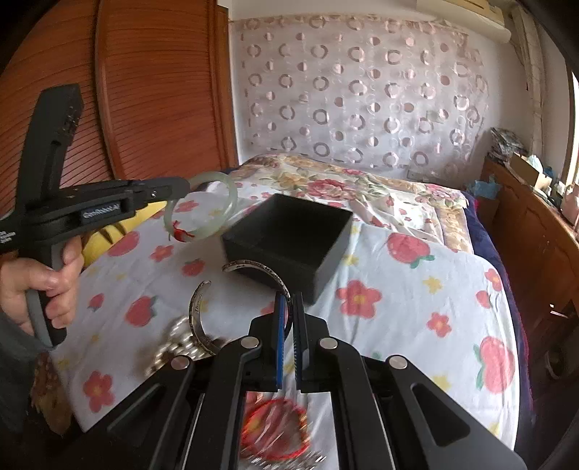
Estimate the true distance between point (x=138, y=293) and point (x=400, y=95).
About 6.7 ft.

Out of point (x=385, y=384) and point (x=400, y=95), which is closer in?
Point (x=385, y=384).

What's the distance to point (x=229, y=82) from the camera position?
About 5.6 ft.

Find the depth of point (x=452, y=212).
About 2.9 ft.

